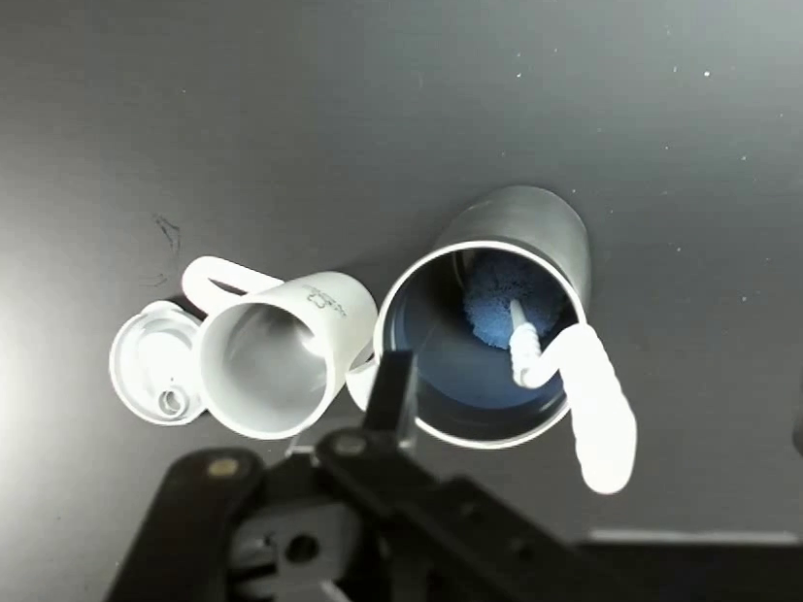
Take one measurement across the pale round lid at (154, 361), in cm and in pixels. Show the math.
Actual span ≈ 9.3 cm
Opposite edges: (151, 303), (158, 424)
Span in pixels = √((158 − 151)² + (424 − 303)²) = 121 px
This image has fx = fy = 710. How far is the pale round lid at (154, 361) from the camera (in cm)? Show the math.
Depth = focal length × actual span / span in pixels = 710 × 9.3 / 121 = 54.6 cm
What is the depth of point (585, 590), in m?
0.076
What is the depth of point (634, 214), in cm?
48.6
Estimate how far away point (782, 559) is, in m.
0.094
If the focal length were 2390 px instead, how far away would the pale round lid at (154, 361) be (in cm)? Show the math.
Depth = focal length × actual span / span in pixels = 2390 × 9.3 / 121 = 183.7 cm
